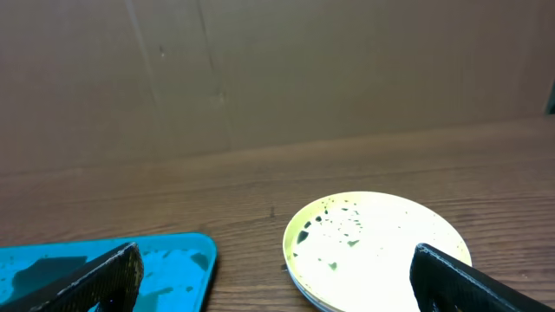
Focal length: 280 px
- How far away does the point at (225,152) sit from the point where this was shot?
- 64.3 centimeters
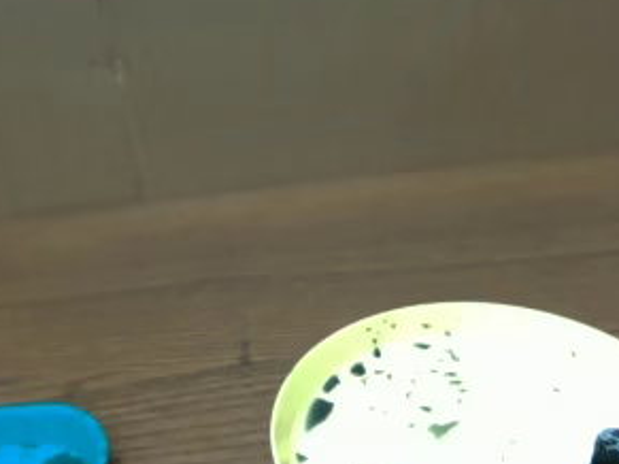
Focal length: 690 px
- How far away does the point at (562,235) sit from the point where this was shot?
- 50.2 centimeters
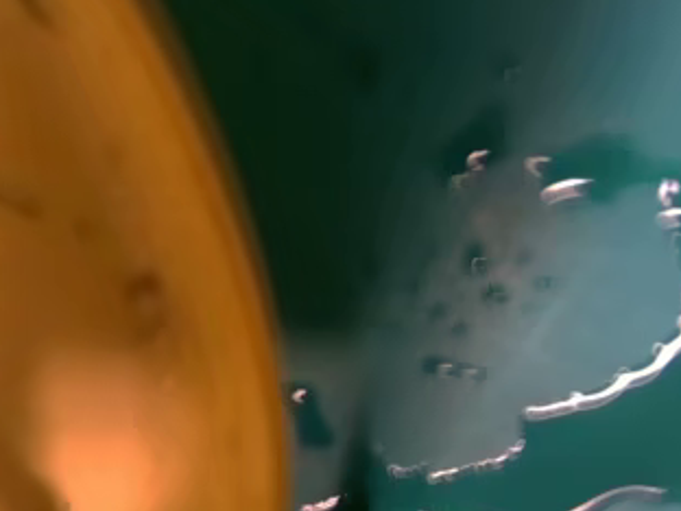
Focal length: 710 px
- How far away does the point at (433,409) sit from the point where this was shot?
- 8.9 centimeters
